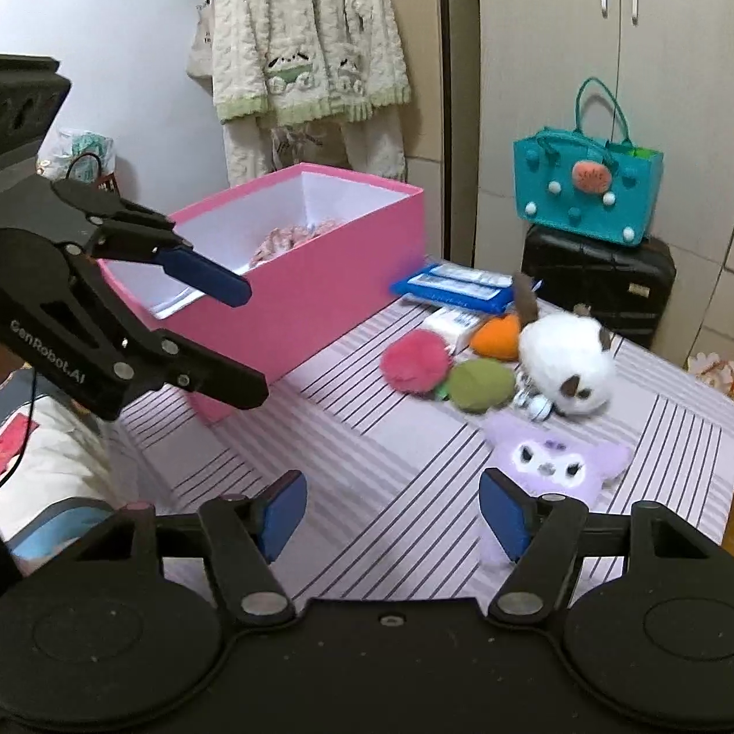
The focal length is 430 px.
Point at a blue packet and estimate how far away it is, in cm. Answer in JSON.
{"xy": [456, 284], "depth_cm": 39.2}
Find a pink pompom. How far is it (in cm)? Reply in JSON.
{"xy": [415, 362], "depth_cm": 32.1}
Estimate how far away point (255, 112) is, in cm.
83.2
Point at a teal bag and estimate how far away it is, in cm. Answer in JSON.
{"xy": [590, 182], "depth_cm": 71.7}
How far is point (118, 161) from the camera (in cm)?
111.5
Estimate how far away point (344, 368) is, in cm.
36.8
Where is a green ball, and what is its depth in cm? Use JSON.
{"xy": [482, 386], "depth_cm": 30.9}
